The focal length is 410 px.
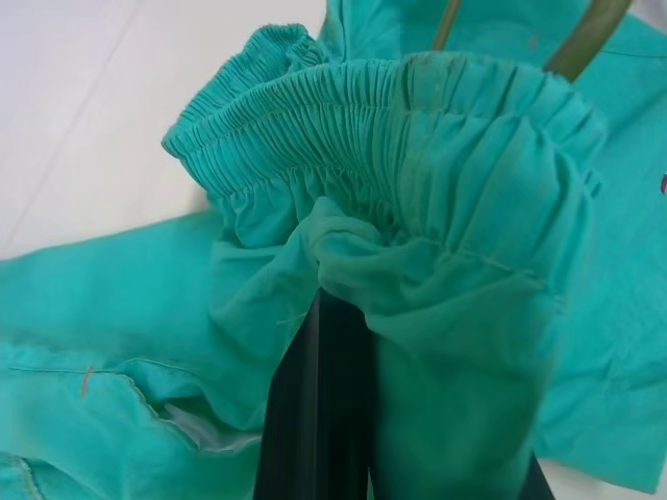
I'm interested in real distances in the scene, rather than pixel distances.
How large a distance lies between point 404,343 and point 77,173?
0.763 feet

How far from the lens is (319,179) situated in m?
0.11

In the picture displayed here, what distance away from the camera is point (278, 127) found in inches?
4.19

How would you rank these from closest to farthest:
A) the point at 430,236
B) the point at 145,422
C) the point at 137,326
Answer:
the point at 430,236, the point at 145,422, the point at 137,326

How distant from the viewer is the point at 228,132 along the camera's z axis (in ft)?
0.38

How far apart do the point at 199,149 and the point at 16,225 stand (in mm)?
155

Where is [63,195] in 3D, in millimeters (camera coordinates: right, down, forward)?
(-147, -31, 220)

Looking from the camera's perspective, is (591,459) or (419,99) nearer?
(419,99)

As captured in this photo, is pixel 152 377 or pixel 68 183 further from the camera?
pixel 68 183

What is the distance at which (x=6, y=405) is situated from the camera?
5.84 inches

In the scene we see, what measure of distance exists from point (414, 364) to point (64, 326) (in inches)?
6.61

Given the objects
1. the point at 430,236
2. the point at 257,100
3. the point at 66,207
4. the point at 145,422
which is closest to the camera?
the point at 430,236

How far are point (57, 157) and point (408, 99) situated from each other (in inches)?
9.36

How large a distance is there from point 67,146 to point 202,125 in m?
0.17

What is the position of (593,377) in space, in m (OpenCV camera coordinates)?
(0.097, 0.047, 0.151)

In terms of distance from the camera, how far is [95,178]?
0.23 m

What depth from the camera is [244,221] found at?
0.13 meters

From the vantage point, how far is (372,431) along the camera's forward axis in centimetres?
6.1

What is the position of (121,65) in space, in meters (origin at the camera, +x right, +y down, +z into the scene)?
(-0.139, -0.123, 0.265)

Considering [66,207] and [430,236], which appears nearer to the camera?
[430,236]

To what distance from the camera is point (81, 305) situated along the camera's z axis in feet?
0.59

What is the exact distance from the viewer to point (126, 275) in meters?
0.18

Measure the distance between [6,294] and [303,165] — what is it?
0.16 meters
